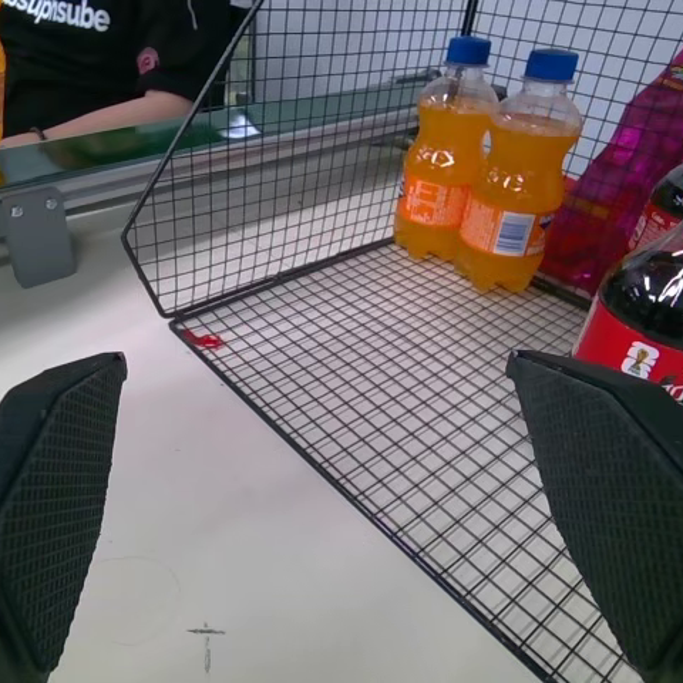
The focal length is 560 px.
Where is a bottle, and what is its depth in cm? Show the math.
Location: (517, 192)
Opposite edges: (490, 288), (557, 50)
Span in pixels = √((557 − 490)² + (288 − 50)²) = 247 px
Physical span ≈ 15.7 cm
Depth = focal length × physical span / span in pixels = 560 × 15.7 / 247 = 35.6 cm
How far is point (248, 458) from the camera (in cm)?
28.2
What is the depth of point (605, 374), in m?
0.080
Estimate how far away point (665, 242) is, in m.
0.223
